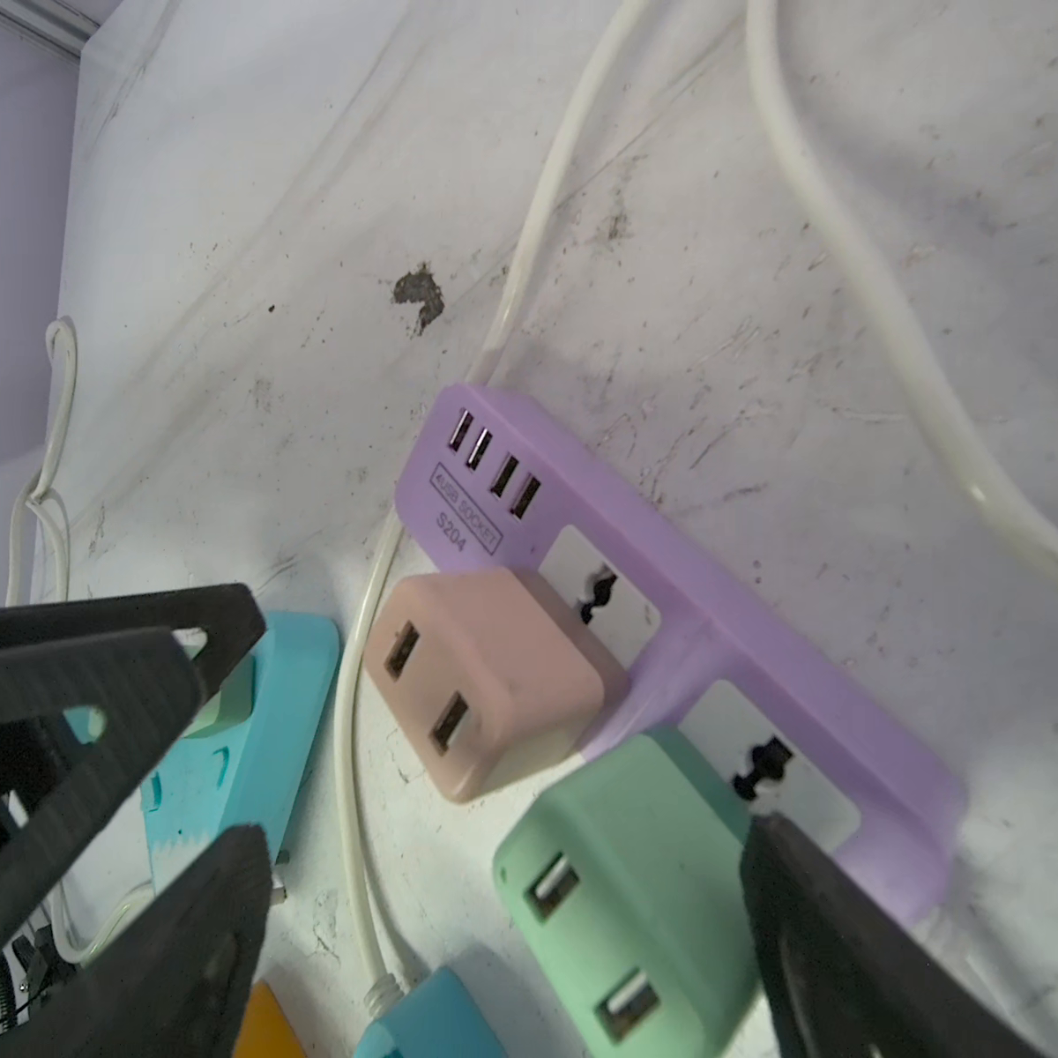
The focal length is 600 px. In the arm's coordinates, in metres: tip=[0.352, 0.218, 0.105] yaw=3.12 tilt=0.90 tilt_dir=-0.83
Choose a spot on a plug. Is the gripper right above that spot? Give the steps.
Plug: at (494, 674)
Where the gripper would land: (552, 822)
Offset right in the image ≈ -0.017 m
Offset up in the image ≈ 0.023 m
Image right, in the arm's axes = (cos(yaw), sin(yaw)) = (cos(3.12), sin(3.12)) = (-1.000, 0.022)
Image up, in the arm's axes = (-sin(yaw), cos(yaw)) = (-0.022, -1.000)
Move = offset right × image right + offset up × image up = -0.017 × (-1.000, 0.022) + 0.023 × (-0.022, -1.000) = (0.016, -0.023) m
Goal = tip + move = (0.352, 0.218) + (0.016, -0.023) = (0.368, 0.195) m
Length of the move = √(0.016² + (-0.023)²) = 0.028 m
Lined up (within 0.02 m)? 0.028 ≥ 0.02, so no
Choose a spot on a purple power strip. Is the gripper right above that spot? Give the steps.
Purple power strip: at (488, 512)
Where the gripper would land: (552, 822)
Offset right in the image ≈ -0.048 m
Offset up in the image ≈ 0.060 m
Image right, in the arm's axes = (cos(yaw), sin(yaw)) = (cos(3.12), sin(3.12)) = (-1.000, 0.022)
Image up, in the arm's axes = (-sin(yaw), cos(yaw)) = (-0.022, -1.000)
Move = offset right × image right + offset up × image up = -0.048 × (-1.000, 0.022) + 0.060 × (-0.022, -1.000) = (0.047, -0.061) m
Goal = tip + move = (0.352, 0.218) + (0.047, -0.061) = (0.399, 0.157) m
Length of the move = √(0.047² + (-0.061)²) = 0.077 m
Lined up (within 0.02 m)? 0.077 ≥ 0.02, so no
